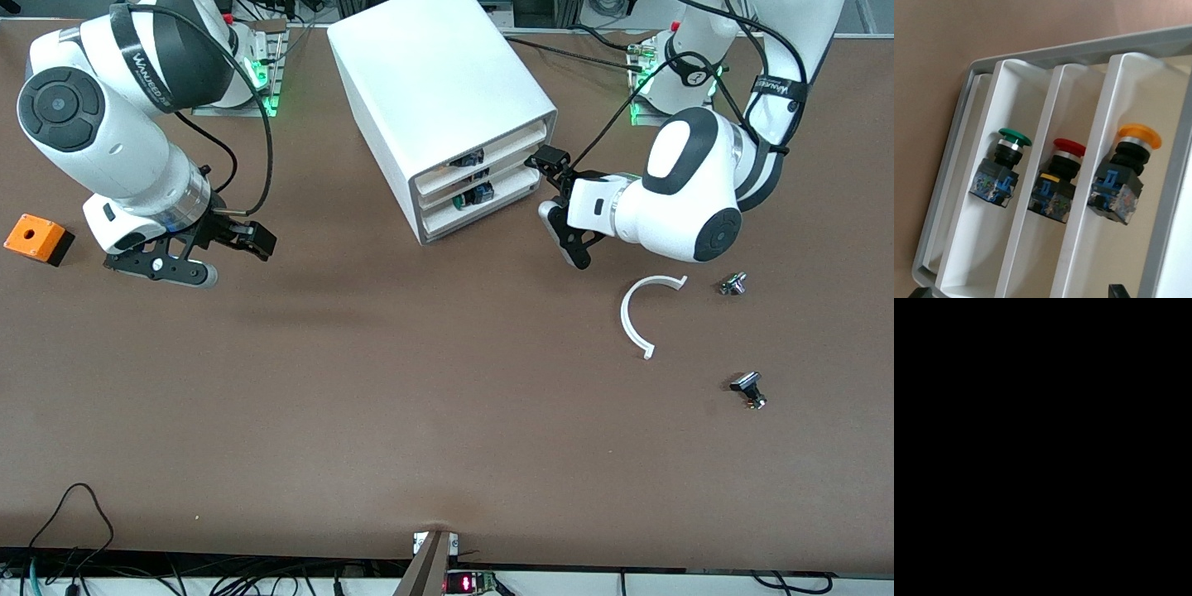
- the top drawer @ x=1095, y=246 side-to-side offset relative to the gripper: Right 6 centimetres.
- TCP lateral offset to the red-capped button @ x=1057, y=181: Right 3 centimetres.
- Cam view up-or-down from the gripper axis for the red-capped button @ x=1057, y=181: Up.
